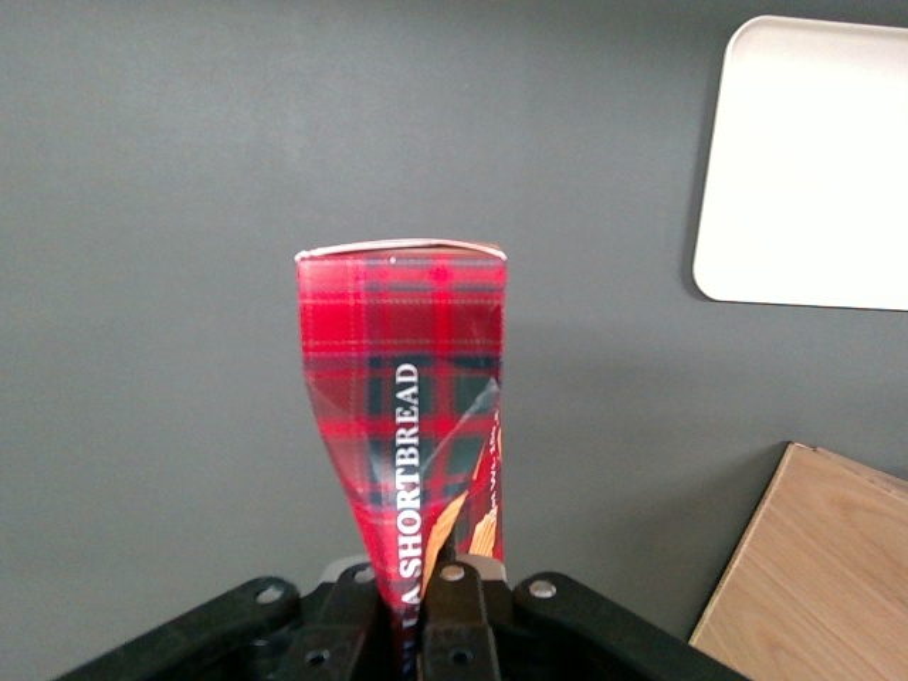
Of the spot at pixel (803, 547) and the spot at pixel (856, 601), the spot at pixel (856, 601) is higher.
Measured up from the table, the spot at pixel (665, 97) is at 0.000 metres.
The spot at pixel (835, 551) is 0.115 metres above the table.
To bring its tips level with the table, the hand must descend 0.397 metres.
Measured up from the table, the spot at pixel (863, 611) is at 0.162 metres.
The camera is 0.544 metres above the table.
